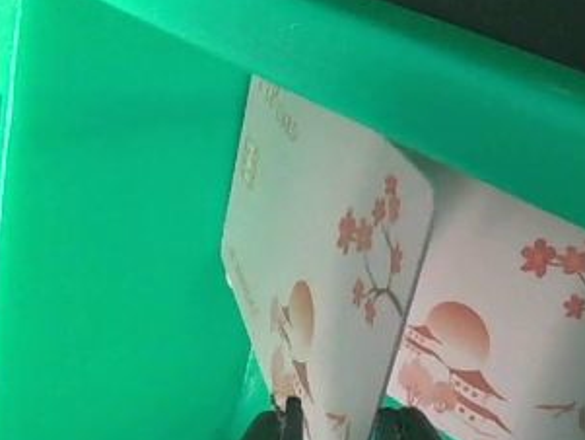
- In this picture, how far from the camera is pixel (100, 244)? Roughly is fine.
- 15 cm
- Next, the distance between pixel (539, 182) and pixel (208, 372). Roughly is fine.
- 14 cm
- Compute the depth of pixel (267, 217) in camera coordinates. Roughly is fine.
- 14 cm
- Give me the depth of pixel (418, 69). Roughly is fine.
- 7 cm
